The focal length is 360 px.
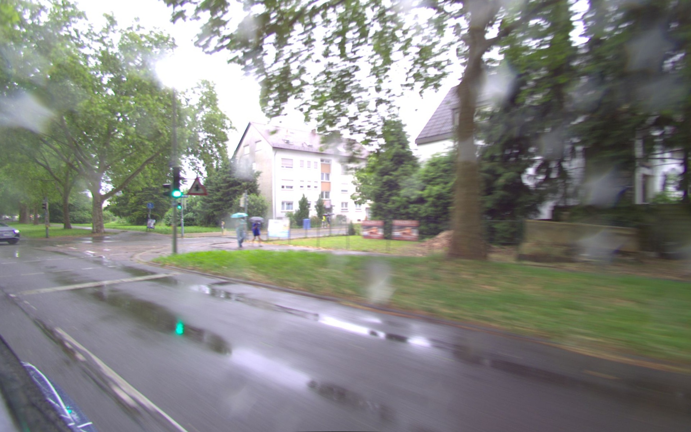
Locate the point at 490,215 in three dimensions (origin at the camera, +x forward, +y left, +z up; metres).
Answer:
(18.88, -7.89, -0.05)

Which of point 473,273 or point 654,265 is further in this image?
point 654,265

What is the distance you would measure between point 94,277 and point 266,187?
3860 centimetres

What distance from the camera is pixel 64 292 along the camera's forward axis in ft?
25.3

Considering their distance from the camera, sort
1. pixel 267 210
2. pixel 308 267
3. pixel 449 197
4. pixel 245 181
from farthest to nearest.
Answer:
1. pixel 245 181
2. pixel 267 210
3. pixel 449 197
4. pixel 308 267

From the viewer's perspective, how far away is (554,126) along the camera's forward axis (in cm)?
1656

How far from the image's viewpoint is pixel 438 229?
21481 millimetres

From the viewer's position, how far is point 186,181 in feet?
122

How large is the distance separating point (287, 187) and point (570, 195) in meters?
39.3

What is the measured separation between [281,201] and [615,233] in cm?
3954

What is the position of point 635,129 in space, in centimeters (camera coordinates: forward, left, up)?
(1612, -1327, 375)

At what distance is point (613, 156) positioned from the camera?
1392cm

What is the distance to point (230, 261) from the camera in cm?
1066

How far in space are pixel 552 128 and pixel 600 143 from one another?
8.54 feet

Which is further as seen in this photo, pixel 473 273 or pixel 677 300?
pixel 473 273

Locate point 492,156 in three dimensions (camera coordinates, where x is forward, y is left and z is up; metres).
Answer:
(18.49, -7.85, 2.91)

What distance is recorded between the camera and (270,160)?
4693 centimetres

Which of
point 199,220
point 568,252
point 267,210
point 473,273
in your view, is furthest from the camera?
point 199,220

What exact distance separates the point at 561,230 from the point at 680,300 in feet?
29.7

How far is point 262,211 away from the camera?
39.4 m

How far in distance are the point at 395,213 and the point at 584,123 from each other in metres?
11.5

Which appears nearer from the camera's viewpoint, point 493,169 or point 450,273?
point 450,273

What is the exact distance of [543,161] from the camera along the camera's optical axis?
59.8 ft
